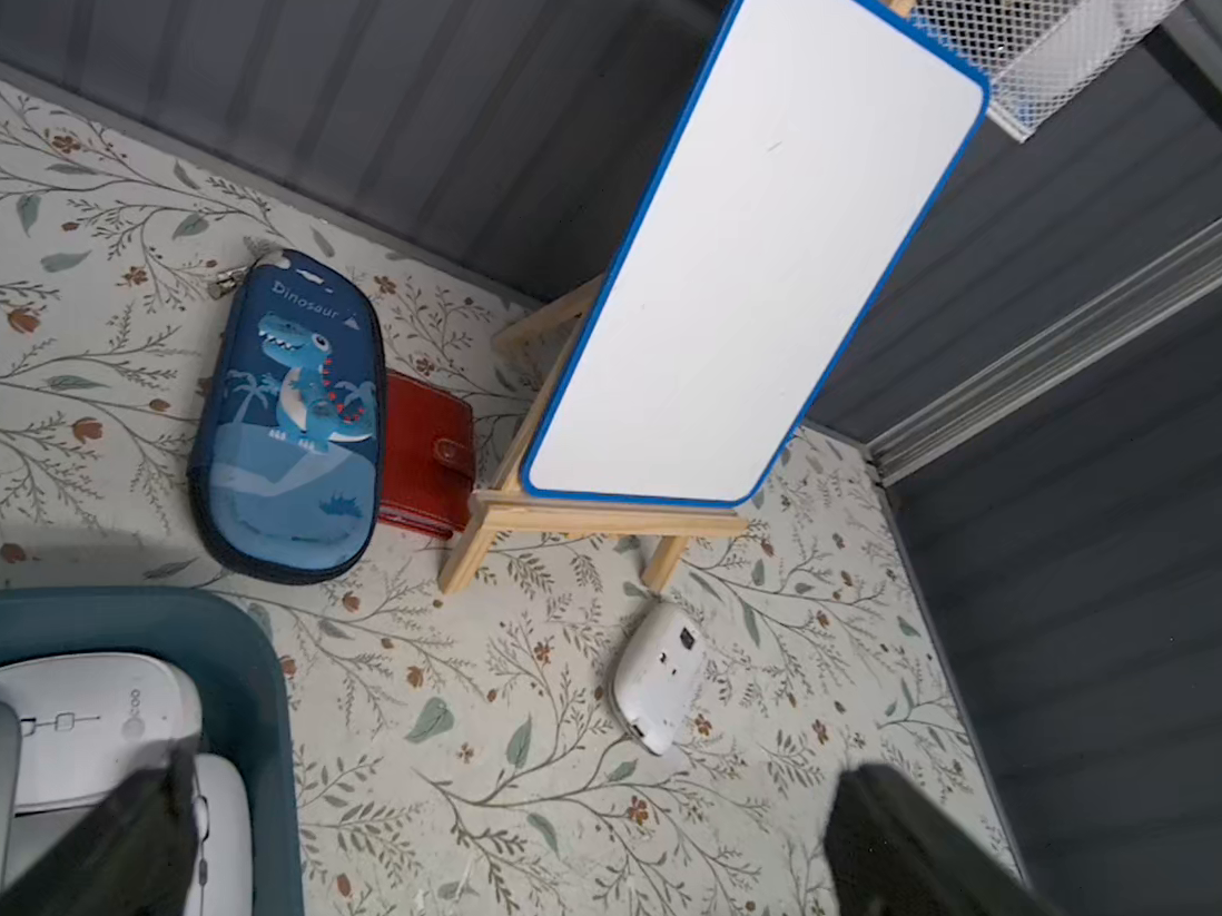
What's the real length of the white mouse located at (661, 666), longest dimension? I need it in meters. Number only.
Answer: 0.094
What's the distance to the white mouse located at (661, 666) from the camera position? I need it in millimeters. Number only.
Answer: 505
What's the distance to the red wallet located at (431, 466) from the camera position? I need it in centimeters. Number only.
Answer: 50.6
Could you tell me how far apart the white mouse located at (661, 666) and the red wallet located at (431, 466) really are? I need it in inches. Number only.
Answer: 7.9
